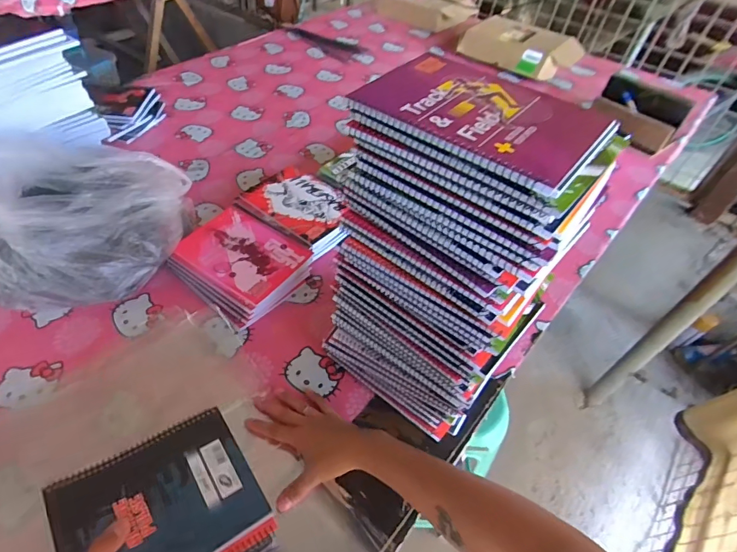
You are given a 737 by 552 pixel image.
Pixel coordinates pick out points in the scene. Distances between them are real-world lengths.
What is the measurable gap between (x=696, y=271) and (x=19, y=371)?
225.3cm

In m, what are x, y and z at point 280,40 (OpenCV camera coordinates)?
(-0.307, -0.815, 1.495)

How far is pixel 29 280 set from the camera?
0.60 m

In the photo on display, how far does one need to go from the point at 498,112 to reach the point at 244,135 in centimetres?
81.7

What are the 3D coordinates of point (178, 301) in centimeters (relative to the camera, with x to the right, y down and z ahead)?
(-31.5, 4.3, 69.7)

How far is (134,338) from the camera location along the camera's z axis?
644 millimetres

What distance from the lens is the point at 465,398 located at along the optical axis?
52.3 centimetres

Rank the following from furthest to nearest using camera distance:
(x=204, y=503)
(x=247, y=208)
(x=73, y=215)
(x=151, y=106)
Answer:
(x=151, y=106) → (x=247, y=208) → (x=73, y=215) → (x=204, y=503)

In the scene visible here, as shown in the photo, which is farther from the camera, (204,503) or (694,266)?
(694,266)

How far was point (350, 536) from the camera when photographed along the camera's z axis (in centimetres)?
51.9

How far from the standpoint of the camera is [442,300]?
1.515 feet

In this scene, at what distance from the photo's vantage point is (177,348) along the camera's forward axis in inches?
25.25

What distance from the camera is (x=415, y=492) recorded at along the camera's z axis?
466 millimetres

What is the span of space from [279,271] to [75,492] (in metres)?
0.40

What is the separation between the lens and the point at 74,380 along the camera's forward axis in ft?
1.93

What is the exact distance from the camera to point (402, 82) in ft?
1.37

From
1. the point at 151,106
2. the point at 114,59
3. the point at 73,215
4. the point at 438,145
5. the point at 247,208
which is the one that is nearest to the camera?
the point at 438,145

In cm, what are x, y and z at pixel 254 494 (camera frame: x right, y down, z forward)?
(-12.8, 24.1, 47.4)

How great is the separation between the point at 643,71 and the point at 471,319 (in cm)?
167.0

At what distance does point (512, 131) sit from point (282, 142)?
788 mm

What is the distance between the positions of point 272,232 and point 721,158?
5.189 ft

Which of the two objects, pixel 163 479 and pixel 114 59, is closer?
pixel 163 479

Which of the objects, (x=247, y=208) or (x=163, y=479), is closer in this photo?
(x=163, y=479)
